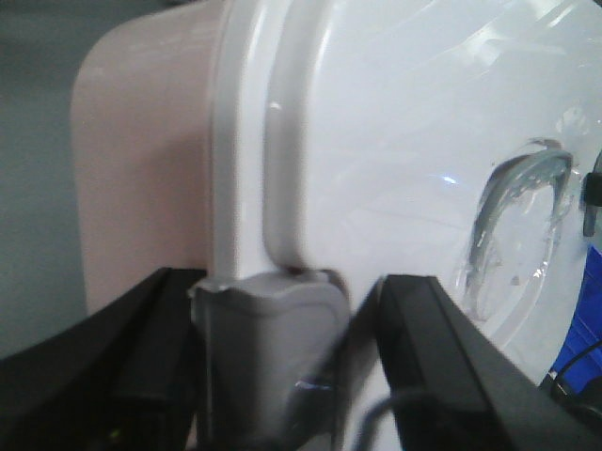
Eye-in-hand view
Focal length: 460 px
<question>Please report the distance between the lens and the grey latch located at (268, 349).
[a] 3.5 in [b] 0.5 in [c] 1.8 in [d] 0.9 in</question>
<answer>[a]</answer>
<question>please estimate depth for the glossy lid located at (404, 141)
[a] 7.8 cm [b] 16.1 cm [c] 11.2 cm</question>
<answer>[c]</answer>
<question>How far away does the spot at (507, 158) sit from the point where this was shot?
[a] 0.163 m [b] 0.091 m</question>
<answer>[a]</answer>
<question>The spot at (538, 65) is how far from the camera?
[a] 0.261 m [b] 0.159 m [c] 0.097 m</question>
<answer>[b]</answer>
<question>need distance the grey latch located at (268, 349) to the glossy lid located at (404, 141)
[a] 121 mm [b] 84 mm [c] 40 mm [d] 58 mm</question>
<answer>[d]</answer>
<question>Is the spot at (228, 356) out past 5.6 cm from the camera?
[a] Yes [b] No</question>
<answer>[a]</answer>
